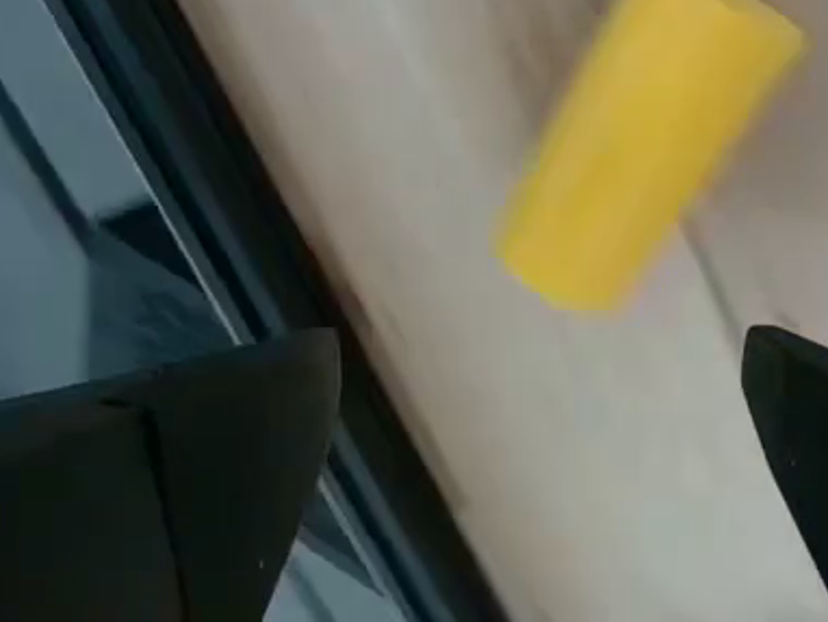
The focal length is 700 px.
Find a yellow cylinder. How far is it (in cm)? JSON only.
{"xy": [694, 48], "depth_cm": 10.5}
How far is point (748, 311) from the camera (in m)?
0.147
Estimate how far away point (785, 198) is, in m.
0.135
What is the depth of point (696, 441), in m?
0.164
